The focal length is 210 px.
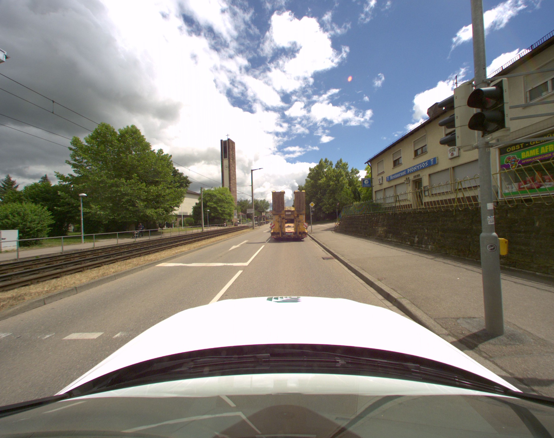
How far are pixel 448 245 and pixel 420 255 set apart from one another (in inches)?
40.2

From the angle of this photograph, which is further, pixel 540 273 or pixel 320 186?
pixel 320 186

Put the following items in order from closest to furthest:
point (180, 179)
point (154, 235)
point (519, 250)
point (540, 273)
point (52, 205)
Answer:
point (540, 273) → point (519, 250) → point (52, 205) → point (154, 235) → point (180, 179)

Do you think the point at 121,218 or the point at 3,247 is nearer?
the point at 3,247

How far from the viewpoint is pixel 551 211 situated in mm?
4340

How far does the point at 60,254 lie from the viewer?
11.9 metres

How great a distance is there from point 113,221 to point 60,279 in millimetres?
24908

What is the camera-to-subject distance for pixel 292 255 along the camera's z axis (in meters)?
8.64

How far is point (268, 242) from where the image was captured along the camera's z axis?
550 inches

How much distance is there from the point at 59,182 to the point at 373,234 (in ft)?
104

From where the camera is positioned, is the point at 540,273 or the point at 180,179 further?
the point at 180,179

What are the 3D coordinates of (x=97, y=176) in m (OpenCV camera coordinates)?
(-18.48, -4.07, 20.90)

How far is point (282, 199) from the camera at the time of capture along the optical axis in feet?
45.3

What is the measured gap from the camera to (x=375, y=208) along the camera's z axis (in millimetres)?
19485

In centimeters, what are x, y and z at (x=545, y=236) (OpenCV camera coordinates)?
(560, 38, 439)

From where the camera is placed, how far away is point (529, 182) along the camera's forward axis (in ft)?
29.3

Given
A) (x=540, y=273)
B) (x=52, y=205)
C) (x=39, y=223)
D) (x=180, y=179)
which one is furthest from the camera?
(x=180, y=179)

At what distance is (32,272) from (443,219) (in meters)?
14.4

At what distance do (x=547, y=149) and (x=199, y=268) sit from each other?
14.0 meters

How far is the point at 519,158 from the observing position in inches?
363

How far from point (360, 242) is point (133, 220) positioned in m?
23.8

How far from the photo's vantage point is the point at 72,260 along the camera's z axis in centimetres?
998

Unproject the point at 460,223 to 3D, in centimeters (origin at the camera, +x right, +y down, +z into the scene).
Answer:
(564, 18, 653)
